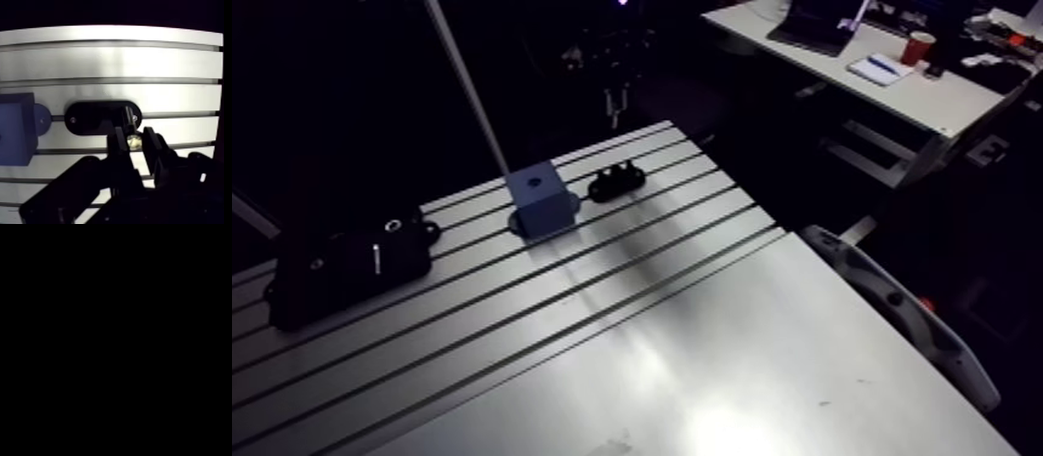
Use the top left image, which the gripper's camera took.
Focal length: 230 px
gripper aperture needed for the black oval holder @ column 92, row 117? 4.5 centimeters
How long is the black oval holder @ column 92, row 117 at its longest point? 10.4 centimeters
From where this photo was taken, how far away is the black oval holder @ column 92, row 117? 29.8 centimeters
